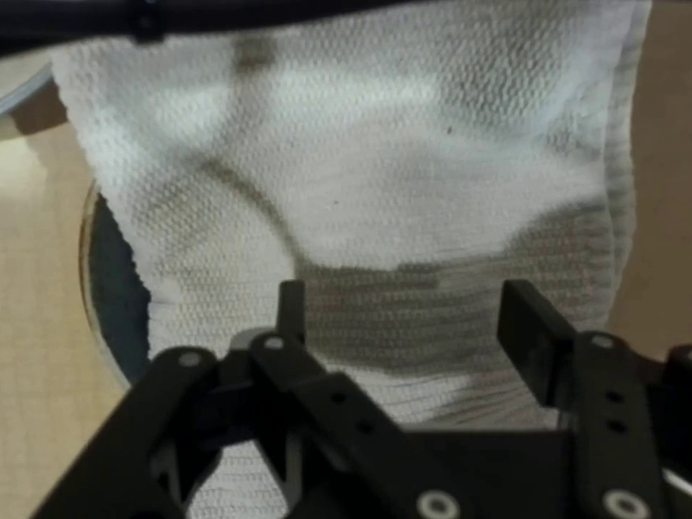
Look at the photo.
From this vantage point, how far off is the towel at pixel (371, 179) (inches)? ~6.7 inches
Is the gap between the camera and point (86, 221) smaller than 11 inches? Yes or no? yes
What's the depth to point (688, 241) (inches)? ~10.8 inches
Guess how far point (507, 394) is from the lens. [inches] ~7.8 inches
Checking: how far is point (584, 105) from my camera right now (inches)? ~6.9 inches
